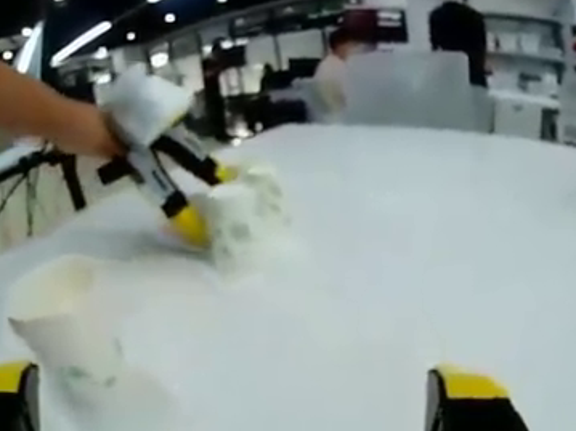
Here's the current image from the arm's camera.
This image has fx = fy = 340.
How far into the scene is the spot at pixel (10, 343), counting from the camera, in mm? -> About 241mm from the camera.
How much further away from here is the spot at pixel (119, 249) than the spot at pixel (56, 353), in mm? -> The spot at pixel (119, 249) is farther by 273mm.
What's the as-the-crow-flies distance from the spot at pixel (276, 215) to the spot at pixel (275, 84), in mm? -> roughly 4709mm
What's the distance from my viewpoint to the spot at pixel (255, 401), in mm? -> Approximately 203mm.
